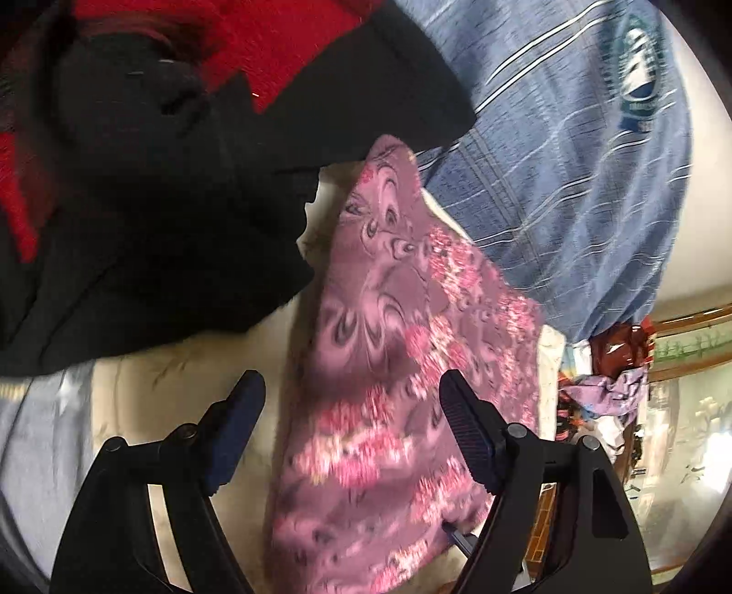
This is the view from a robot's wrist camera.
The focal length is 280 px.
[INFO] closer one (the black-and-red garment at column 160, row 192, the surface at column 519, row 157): The black-and-red garment at column 160, row 192.
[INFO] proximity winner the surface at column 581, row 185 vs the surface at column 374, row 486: The surface at column 374, row 486.
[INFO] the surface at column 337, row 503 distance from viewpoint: 10.7 cm.
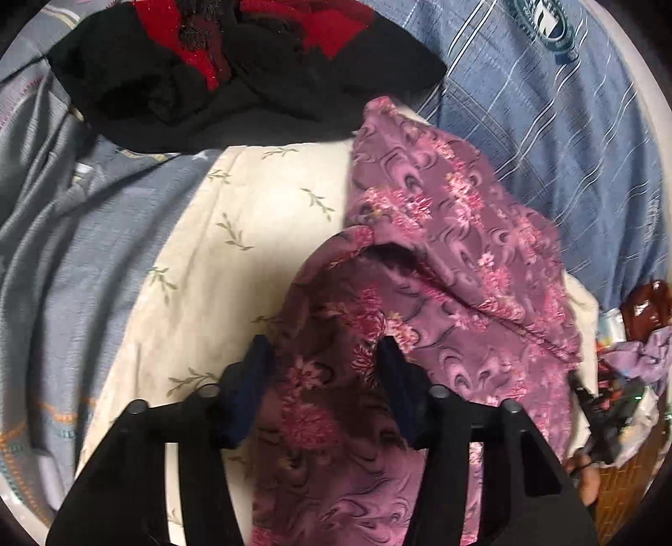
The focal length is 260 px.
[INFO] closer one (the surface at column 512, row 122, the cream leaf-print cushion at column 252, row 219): The cream leaf-print cushion at column 252, row 219.
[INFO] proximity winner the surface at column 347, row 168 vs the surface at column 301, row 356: The surface at column 301, row 356.
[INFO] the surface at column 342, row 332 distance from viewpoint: 12.8 cm.
